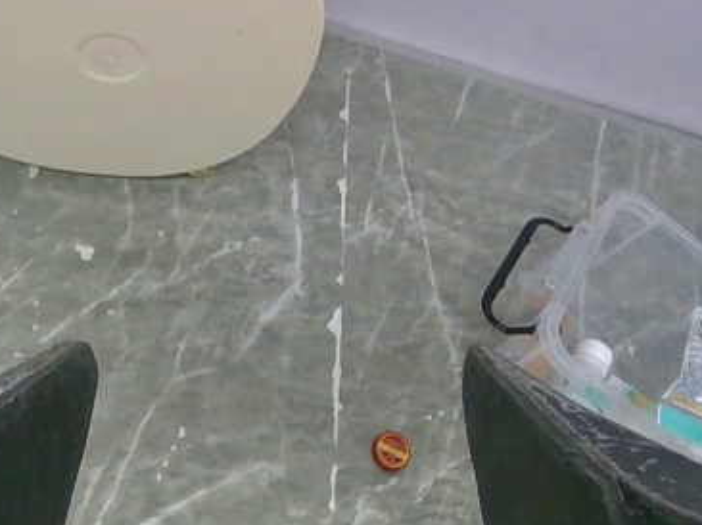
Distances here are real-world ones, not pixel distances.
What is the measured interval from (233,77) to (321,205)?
0.167 m

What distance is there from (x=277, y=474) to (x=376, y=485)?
68 mm

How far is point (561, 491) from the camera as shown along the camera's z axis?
100 millimetres

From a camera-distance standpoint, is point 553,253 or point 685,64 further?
point 685,64

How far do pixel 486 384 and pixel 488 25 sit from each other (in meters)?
0.621

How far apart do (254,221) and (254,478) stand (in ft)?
0.614

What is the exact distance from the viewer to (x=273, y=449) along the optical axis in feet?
1.548

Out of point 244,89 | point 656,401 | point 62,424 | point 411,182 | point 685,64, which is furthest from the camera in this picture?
point 685,64

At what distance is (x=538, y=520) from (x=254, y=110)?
1.258ft

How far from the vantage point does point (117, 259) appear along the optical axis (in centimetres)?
49.2

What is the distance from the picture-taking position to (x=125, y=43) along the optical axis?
0.397 metres

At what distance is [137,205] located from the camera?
51.7 cm

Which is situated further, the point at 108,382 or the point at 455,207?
the point at 455,207

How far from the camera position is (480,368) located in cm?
13.9

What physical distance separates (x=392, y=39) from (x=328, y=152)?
0.529ft

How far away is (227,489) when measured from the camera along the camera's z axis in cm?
44.9

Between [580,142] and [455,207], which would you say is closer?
[455,207]

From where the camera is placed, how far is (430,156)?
0.649 metres

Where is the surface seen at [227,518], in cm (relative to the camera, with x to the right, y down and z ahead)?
(-7.4, 15.3, 44.1)

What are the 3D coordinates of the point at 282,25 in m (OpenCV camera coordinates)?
(-0.036, -0.126, 0.399)

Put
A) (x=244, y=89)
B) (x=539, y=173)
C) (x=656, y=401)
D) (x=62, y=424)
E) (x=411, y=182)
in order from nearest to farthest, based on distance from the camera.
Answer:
(x=62, y=424) < (x=244, y=89) < (x=656, y=401) < (x=411, y=182) < (x=539, y=173)

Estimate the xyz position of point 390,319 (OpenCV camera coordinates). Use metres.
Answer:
(0.028, 0.042, 0.554)

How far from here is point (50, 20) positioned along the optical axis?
0.377 metres
